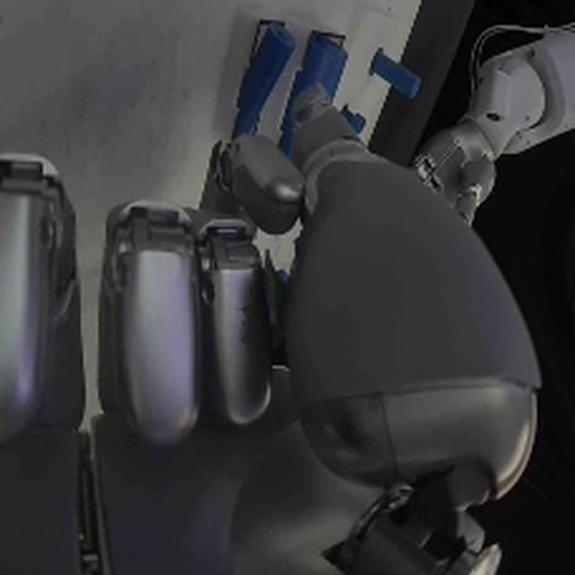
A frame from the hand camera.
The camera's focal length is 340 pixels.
- Along the viewing direction, how far away is point x=54, y=61? In centimetres, please.
- about 7.9 cm
- Along the viewing direction, how far away is point x=21, y=59? In centimetres, please.
- about 7.0 cm
- Along the viewing direction, how far away is point x=429, y=11? In centimetres, please.
- about 34.0 cm
- Along the viewing direction, how far away is point x=508, y=185? In centimetres, please.
- about 84.1 cm
